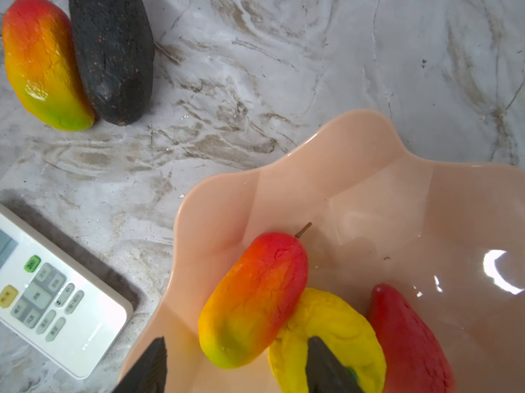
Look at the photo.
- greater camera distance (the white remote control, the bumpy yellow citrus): The white remote control.
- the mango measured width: 4.0 centimeters.
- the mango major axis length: 7.7 centimeters.
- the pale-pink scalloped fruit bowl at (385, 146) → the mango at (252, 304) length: 11.1 centimeters.
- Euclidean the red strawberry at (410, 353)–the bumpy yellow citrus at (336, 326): 4.7 centimeters.
